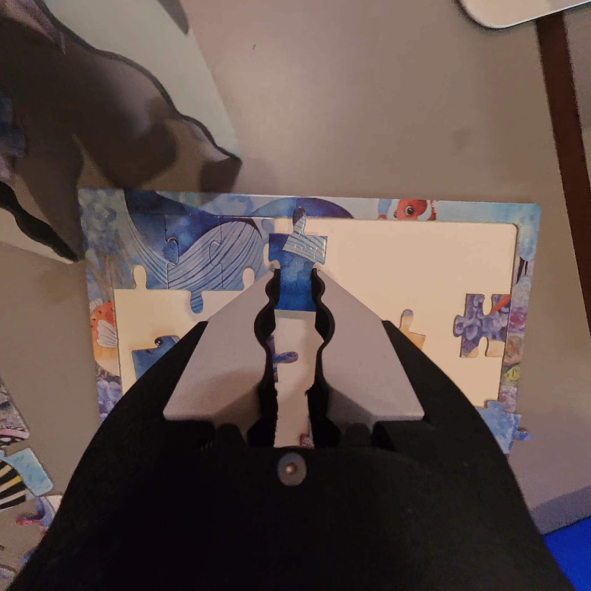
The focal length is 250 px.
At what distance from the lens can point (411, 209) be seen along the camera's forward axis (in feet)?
0.554

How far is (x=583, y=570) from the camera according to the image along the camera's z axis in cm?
18.2

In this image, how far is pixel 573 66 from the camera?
16.5cm

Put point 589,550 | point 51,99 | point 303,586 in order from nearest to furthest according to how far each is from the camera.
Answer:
point 303,586 < point 51,99 < point 589,550

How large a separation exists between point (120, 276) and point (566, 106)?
0.315m

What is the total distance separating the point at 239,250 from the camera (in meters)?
0.164

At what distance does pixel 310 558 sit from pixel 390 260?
0.161 m

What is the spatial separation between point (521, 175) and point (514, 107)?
4.3cm

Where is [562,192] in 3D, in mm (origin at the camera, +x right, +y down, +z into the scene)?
(188, -72, 176)

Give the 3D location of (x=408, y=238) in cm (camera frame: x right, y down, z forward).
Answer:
(7.8, -3.9, 17.1)

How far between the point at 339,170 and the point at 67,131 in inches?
6.40

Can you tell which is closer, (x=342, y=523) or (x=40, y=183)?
(x=342, y=523)

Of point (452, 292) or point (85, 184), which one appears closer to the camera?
point (85, 184)

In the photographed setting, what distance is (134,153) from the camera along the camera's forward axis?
151 mm

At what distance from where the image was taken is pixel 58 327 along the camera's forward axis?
0.526 ft

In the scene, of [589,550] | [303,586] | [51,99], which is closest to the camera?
[303,586]

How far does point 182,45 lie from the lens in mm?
92

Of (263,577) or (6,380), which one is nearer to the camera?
(263,577)

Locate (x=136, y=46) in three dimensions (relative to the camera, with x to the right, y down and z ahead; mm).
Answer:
(-54, -84, 85)

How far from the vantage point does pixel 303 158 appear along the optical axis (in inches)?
6.27

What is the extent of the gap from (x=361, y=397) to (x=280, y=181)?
13.9 centimetres

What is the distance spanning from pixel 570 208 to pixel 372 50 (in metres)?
0.174

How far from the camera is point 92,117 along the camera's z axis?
0.146 metres
